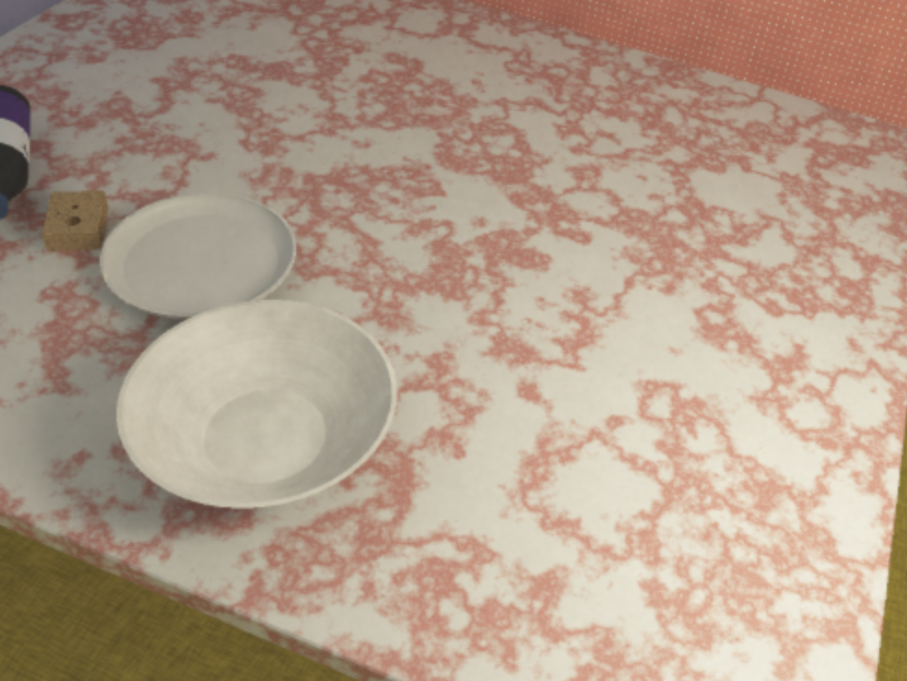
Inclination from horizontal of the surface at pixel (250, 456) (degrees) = 0
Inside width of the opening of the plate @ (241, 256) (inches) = 8
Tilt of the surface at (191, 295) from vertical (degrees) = 90
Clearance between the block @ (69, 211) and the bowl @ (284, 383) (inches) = 8
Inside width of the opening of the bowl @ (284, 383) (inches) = 9
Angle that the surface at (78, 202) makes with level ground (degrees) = 1
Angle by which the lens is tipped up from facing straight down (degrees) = 44
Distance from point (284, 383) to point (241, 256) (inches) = 8
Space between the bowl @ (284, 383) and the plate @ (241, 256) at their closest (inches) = 2
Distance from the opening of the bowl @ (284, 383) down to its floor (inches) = 2
